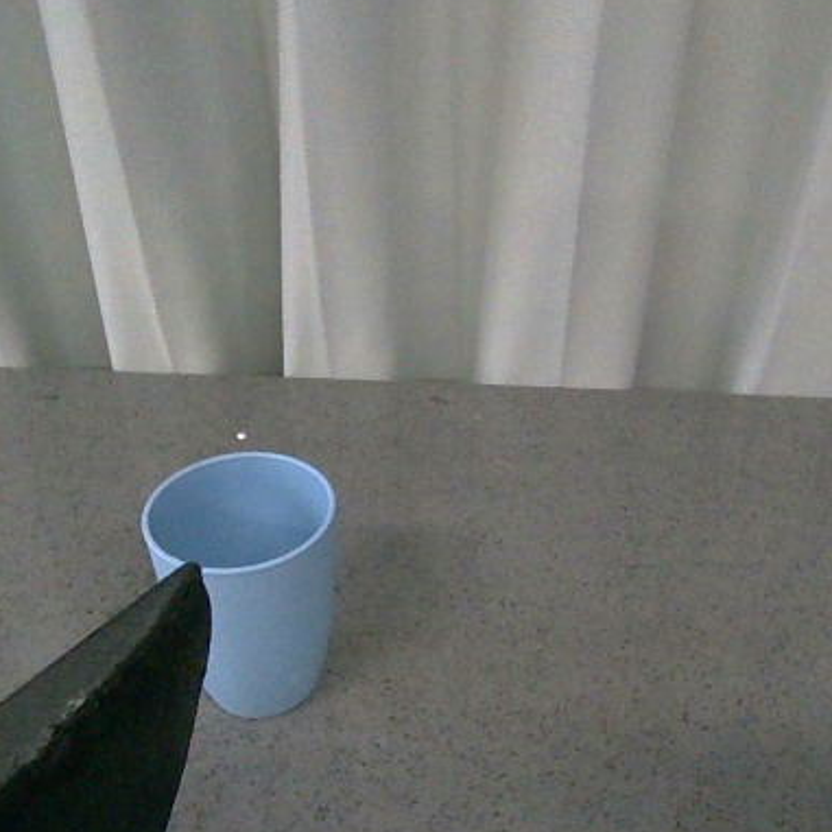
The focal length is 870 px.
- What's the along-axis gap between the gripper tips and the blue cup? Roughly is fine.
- 26 centimetres
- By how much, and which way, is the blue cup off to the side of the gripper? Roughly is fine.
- left: 12 centimetres
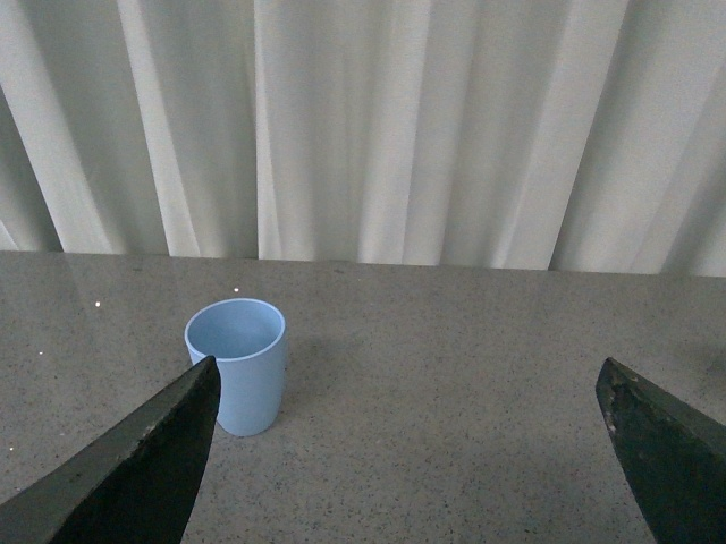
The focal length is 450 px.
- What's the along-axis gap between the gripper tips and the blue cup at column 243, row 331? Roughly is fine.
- 26 centimetres
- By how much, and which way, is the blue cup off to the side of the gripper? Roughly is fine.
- left: 12 centimetres
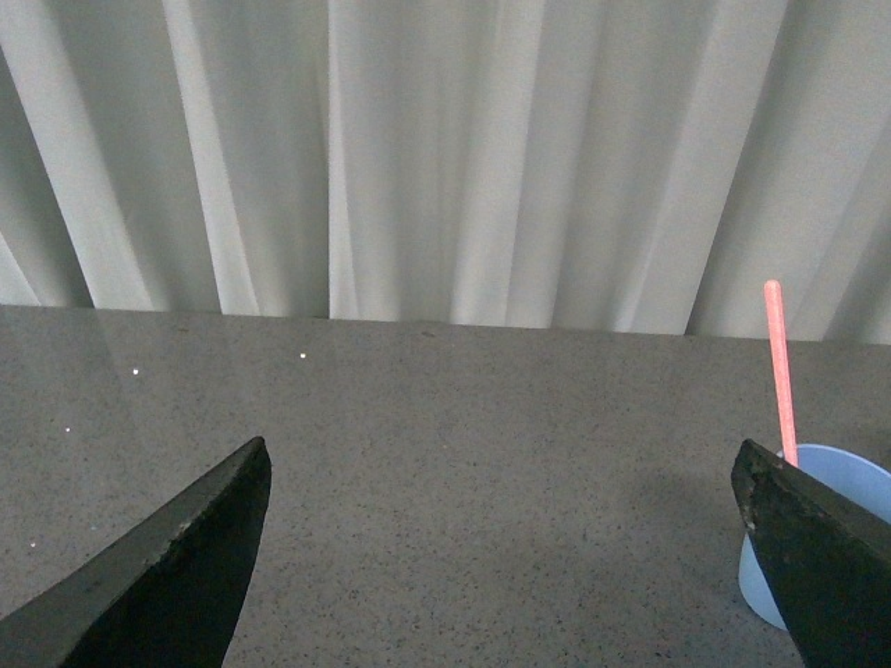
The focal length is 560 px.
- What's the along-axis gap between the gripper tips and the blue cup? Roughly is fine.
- 17 centimetres
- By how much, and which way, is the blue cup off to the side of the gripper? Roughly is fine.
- right: 25 centimetres
